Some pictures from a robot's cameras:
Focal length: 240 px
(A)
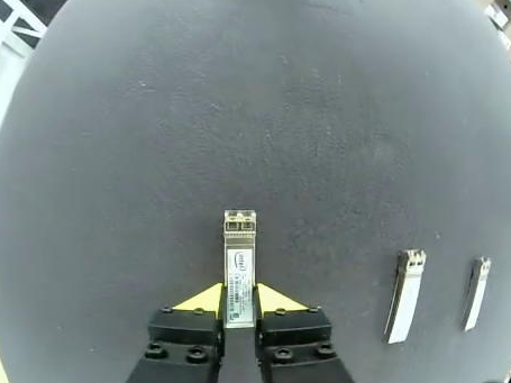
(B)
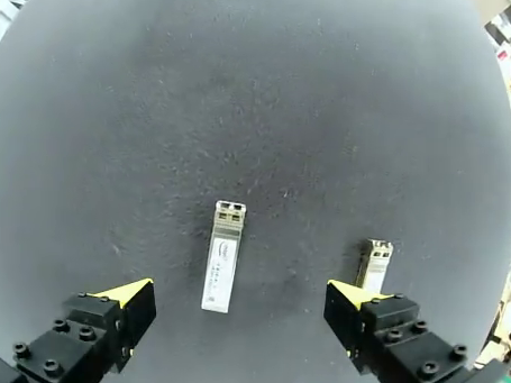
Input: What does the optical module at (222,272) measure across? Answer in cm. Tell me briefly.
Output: The span of the optical module at (222,272) from edge to edge is 1.4 cm.
